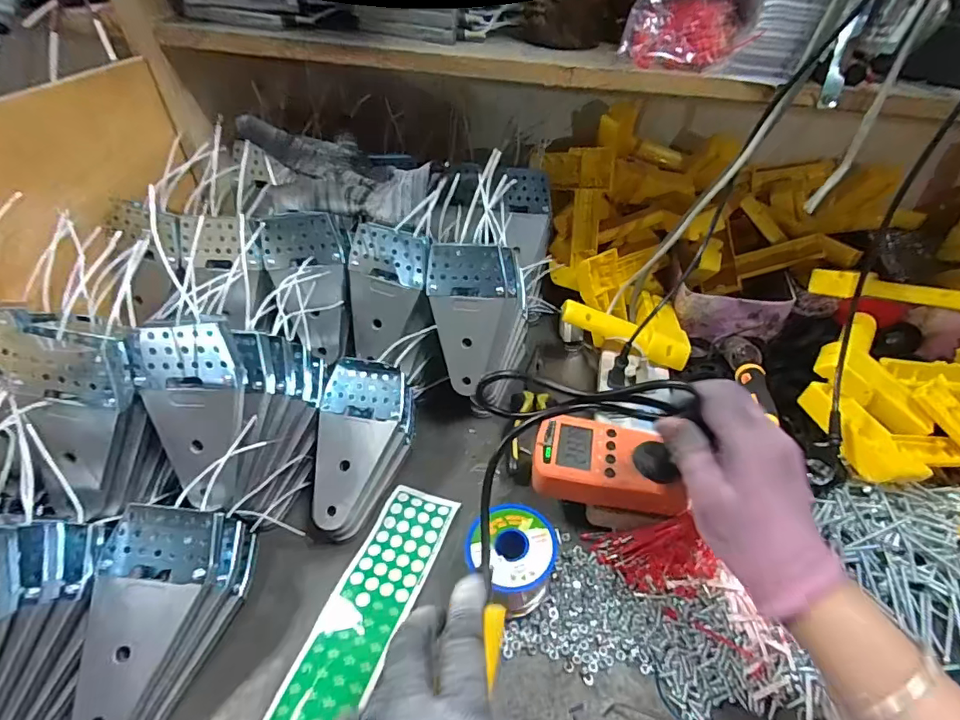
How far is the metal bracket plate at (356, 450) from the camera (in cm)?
42.5
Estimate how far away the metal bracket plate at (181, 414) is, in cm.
34.5
